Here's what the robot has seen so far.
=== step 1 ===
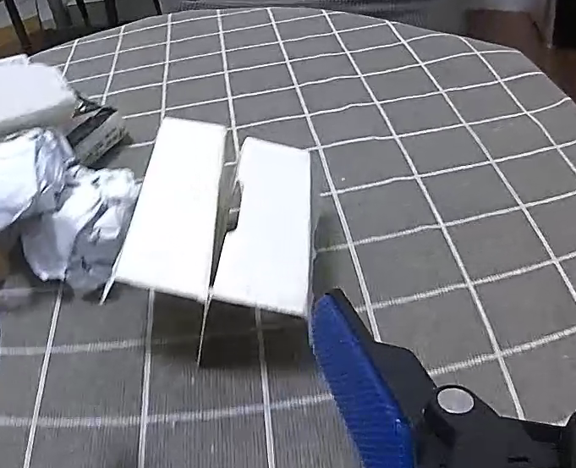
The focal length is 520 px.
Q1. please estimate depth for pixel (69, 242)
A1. About 18.7 centimetres.

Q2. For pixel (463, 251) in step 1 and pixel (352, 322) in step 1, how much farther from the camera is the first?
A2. Roughly 9.9 centimetres farther from the camera.

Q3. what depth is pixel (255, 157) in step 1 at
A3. It's roughly 19.1 centimetres from the lens.

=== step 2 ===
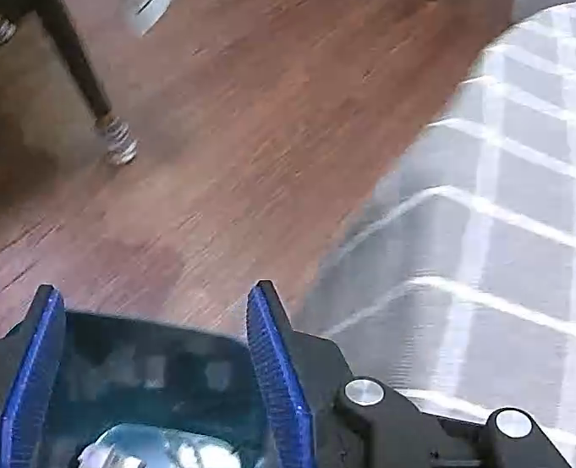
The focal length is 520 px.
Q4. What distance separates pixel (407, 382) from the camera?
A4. 13.1 centimetres or so.

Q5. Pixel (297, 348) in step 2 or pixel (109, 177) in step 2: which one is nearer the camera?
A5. I'd say pixel (297, 348) in step 2.

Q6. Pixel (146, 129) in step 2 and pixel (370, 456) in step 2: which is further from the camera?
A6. pixel (146, 129) in step 2

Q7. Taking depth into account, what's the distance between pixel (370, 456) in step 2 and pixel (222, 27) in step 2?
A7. It's about 114.1 centimetres.

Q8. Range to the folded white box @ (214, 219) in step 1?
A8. The camera is 16.7 centimetres from the folded white box @ (214, 219) in step 1.

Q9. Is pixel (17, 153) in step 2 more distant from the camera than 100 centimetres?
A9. no

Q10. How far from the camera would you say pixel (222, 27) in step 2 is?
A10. 109.0 centimetres.

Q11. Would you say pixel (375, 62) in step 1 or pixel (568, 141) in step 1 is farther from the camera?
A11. Pixel (375, 62) in step 1 sits farther back.

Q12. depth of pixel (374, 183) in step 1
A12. About 23.8 centimetres.

